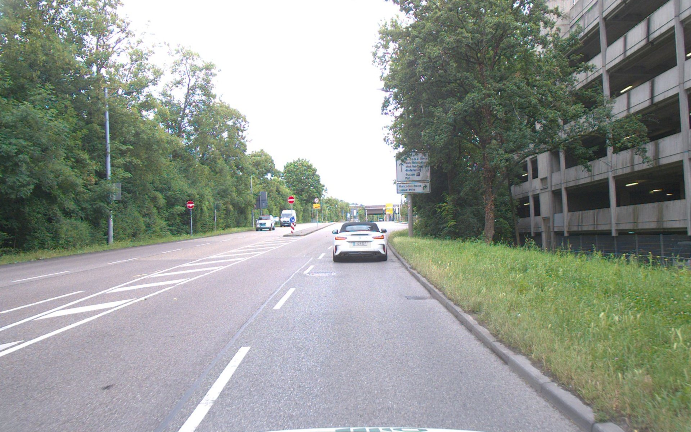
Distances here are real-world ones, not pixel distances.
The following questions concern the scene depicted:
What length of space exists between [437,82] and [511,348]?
19476 mm

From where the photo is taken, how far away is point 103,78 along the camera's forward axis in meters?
29.2

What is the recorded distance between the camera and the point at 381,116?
27.1 m

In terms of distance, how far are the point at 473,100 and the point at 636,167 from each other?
12915mm

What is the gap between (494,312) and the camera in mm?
7770

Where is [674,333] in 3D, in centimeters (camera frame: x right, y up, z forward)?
(290, -104, 521)

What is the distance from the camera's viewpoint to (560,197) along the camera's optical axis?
4280 cm

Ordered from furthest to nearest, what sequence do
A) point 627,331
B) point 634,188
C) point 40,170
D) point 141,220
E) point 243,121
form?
1. point 243,121
2. point 634,188
3. point 141,220
4. point 40,170
5. point 627,331

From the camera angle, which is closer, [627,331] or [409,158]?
[627,331]

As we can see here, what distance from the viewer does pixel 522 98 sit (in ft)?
76.9

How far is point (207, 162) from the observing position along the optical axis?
65.5 m

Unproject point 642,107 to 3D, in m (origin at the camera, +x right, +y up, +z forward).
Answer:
(14.58, 5.03, 29.08)

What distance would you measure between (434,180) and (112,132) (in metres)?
20.5

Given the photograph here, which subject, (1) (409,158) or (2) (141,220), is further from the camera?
(2) (141,220)

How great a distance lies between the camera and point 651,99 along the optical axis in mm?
28183

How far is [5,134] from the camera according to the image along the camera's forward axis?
21.7m

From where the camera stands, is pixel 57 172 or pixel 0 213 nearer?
pixel 57 172

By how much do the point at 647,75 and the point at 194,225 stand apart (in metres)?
36.1

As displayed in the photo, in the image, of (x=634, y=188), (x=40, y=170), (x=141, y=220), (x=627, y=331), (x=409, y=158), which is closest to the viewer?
(x=627, y=331)

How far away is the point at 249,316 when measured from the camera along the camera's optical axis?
8.96m

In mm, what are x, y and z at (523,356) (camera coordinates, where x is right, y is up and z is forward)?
(1755, -1407, 5938)

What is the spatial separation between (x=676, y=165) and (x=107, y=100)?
27.9m

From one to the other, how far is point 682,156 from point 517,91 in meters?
9.08
